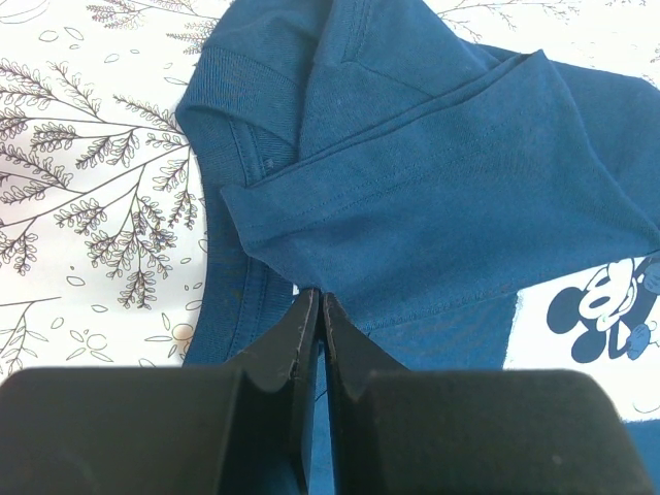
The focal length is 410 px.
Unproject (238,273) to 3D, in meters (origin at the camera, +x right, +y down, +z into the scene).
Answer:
(-0.038, 0.010, 0.185)

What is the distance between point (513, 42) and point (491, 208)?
0.08 meters

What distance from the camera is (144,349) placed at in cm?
18.4

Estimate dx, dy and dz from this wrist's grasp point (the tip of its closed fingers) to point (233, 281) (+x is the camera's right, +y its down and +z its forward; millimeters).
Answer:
(-39, -4, 35)

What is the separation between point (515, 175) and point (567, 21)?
0.08m

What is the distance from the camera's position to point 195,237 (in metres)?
0.18

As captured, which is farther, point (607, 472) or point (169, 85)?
point (169, 85)

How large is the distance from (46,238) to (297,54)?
0.13 meters

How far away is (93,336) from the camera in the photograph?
0.18 meters

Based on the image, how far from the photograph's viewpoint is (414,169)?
0.18 meters

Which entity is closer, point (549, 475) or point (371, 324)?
point (549, 475)

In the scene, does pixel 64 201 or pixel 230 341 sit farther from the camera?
pixel 230 341

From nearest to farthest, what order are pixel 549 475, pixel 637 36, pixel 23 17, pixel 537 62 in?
1. pixel 549 475
2. pixel 23 17
3. pixel 537 62
4. pixel 637 36

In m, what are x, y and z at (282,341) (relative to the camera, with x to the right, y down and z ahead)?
(-0.009, 0.021, 0.093)

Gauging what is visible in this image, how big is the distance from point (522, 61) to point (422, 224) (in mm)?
86

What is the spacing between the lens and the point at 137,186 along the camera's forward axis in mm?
167

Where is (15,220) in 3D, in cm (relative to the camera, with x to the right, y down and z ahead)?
(-12.2, -1.2, 15.9)

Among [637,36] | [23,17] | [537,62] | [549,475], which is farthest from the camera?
[637,36]

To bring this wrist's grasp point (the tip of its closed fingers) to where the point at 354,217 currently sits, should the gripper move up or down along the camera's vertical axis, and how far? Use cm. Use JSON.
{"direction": "up", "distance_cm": 3.3}

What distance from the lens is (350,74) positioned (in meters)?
0.17

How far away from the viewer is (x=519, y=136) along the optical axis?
18.6cm

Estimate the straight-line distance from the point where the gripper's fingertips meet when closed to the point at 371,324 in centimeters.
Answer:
5.3

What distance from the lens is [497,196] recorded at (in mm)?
195

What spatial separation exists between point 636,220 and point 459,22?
135 mm

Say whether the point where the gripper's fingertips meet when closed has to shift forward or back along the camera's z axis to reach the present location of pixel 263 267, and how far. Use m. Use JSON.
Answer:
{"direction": "forward", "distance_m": 0.037}

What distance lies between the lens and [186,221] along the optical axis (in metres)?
0.17

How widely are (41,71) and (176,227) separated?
75 mm
